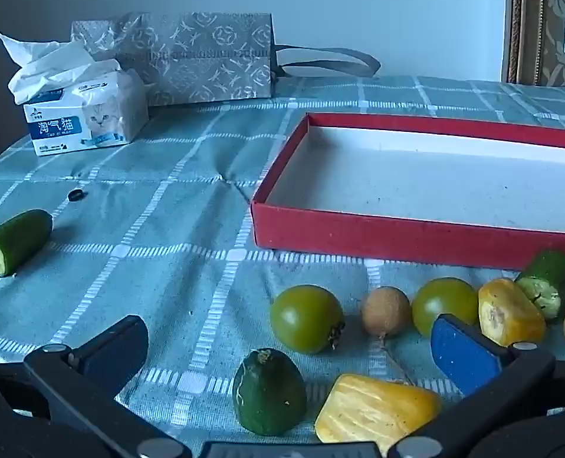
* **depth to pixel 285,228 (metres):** 0.279
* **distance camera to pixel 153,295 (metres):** 0.260
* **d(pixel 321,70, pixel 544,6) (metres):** 0.444
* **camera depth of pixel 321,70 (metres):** 0.683
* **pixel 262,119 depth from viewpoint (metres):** 0.511
